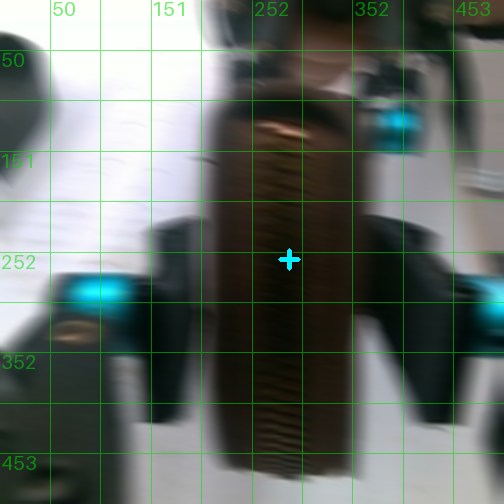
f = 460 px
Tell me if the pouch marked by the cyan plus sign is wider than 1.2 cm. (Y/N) Y
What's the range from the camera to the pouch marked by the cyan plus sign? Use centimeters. 8.8
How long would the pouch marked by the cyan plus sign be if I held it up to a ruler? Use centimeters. 8.2
